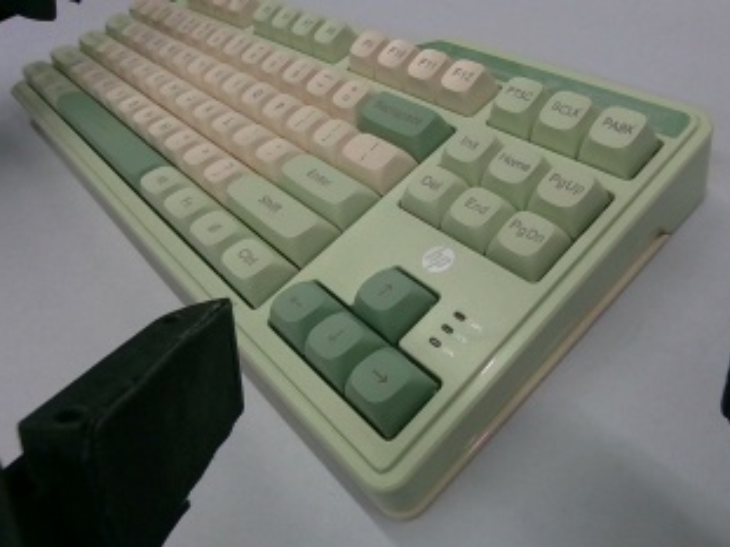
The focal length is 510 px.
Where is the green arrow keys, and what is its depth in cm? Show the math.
Location: (360, 336)
Endpoints: (324, 378), (417, 282)
Apparent span = √((417 - 324)² + (378 - 282)²) = 134 px
Actual span ≈ 3.6 cm
Distance = focal length × actual span / apparent span = 510 × 3.6 / 134 = 13.7 cm
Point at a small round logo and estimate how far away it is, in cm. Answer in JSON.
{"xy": [440, 257], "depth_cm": 15.2}
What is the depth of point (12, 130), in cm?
32.5
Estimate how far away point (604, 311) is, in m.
0.159
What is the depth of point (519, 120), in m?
0.171
